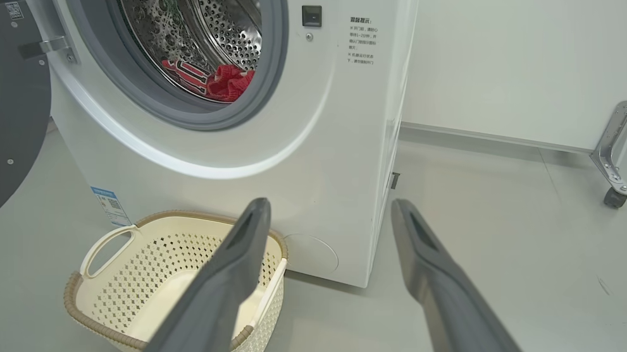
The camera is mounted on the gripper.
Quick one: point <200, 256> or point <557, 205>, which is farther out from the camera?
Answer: point <557, 205>
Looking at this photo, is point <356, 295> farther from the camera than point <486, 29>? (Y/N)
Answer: N
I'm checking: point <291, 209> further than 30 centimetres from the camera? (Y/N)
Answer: Y
